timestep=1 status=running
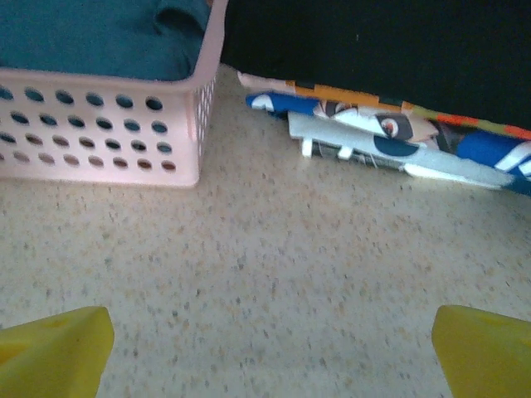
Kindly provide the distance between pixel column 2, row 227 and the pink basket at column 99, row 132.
I'd say 8.4 centimeters.
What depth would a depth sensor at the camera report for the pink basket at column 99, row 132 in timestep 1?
That's 17.5 centimeters.
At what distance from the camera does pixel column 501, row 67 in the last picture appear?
It's roughly 14.5 centimeters from the lens.
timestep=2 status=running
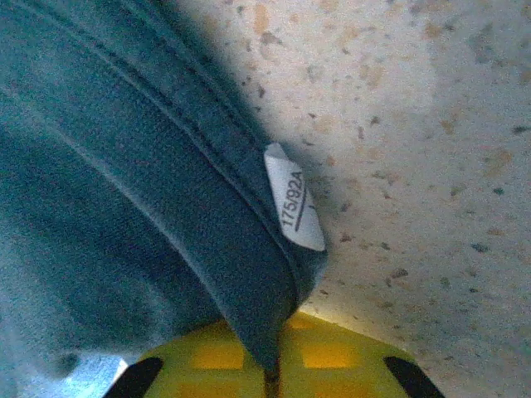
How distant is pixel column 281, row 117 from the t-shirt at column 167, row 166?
I get 2.3 centimeters.
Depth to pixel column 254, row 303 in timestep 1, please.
17.3 centimeters.
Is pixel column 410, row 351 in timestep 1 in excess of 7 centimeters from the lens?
Yes.
